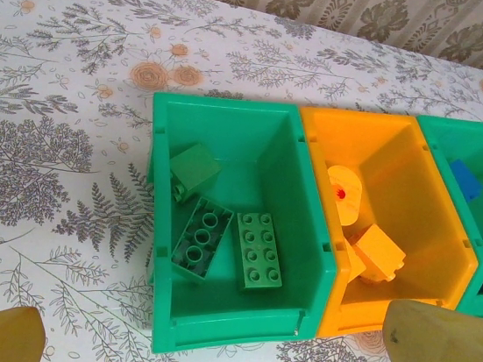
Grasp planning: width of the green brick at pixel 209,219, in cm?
3.0 centimeters.
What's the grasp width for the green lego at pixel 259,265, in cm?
3.2 centimeters.
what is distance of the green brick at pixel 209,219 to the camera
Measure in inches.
11.4 inches.
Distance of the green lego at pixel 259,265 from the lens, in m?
0.278 meters.
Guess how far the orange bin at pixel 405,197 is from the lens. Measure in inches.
12.3 inches.
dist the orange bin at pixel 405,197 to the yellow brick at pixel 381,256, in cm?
6.3 centimeters.
